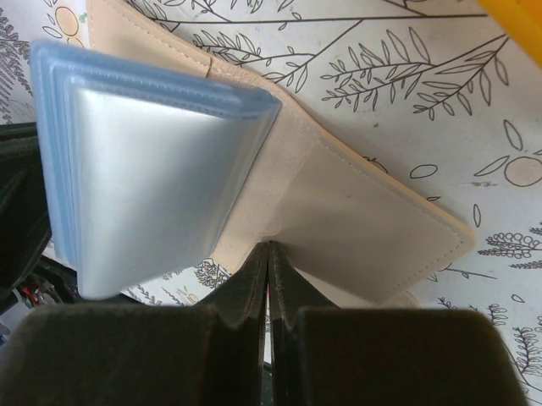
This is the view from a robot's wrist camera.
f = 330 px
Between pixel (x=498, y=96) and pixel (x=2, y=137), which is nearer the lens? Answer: Pixel (x=498, y=96).
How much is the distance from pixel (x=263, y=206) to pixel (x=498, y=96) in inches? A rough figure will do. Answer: About 3 in.
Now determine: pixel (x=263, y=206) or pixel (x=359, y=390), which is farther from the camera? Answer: Pixel (x=263, y=206).
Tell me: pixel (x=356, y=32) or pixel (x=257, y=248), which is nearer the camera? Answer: Pixel (x=356, y=32).
